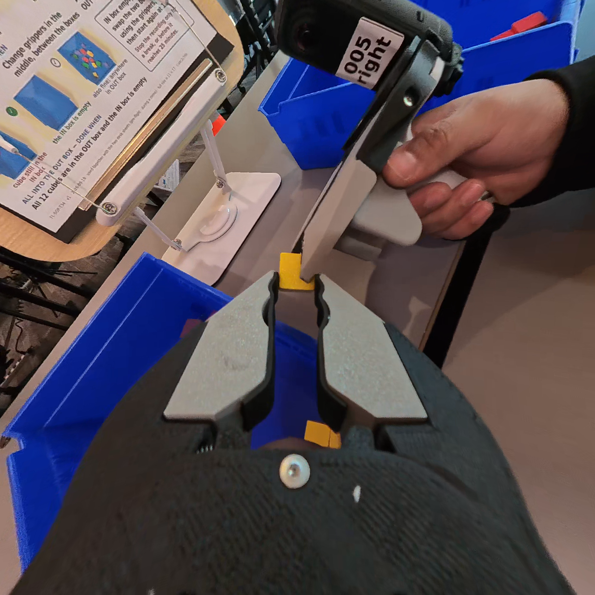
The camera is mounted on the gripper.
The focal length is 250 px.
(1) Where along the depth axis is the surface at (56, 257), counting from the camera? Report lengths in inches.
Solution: About 9.3 inches from the camera.
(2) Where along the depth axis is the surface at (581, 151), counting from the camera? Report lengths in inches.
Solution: About 5.8 inches from the camera.
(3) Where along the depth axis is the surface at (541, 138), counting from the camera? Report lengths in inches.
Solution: About 5.7 inches from the camera.
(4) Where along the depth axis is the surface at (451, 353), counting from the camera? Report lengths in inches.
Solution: About 7.8 inches from the camera.
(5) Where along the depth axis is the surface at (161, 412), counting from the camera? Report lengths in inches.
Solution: About 2.5 inches from the camera.
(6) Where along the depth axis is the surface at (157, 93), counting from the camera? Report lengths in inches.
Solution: About 10.2 inches from the camera.
